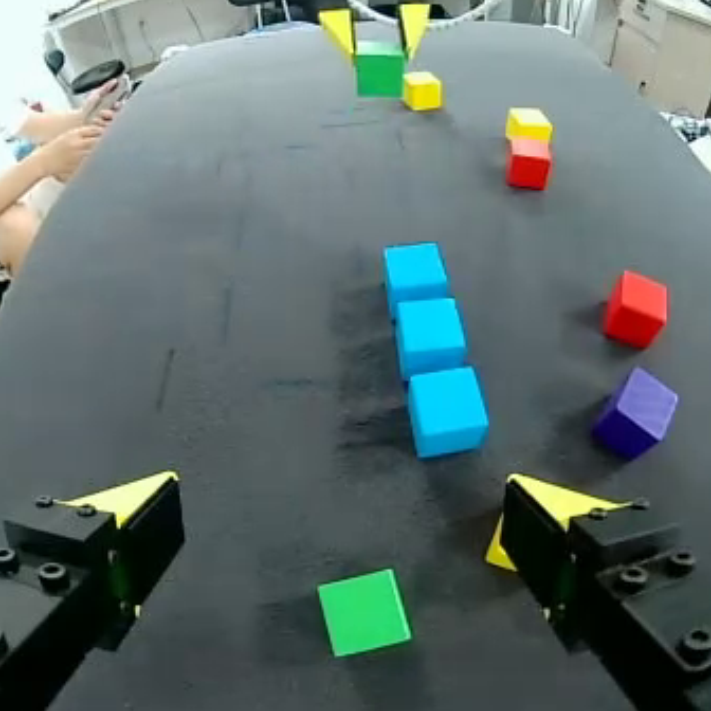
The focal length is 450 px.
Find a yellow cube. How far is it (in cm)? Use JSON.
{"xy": [420, 85], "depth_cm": 38.3}
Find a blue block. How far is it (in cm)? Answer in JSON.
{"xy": [449, 415], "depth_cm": 18.7}
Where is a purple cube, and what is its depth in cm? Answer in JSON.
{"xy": [637, 415], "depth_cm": 17.3}
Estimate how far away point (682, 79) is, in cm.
128.7
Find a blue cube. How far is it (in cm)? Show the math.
Pixel: (430, 335)
Opposite edges: (396, 341), (463, 333)
Span in the image = sqrt((463 - 396)^2 + (341 - 333)^2) = 67 px
True span: about 3.4 cm
Depth = focal length * true span / span in the image = 450 * 3.4 / 67 = 22.8 cm
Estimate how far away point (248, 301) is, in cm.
27.5
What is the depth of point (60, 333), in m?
0.274
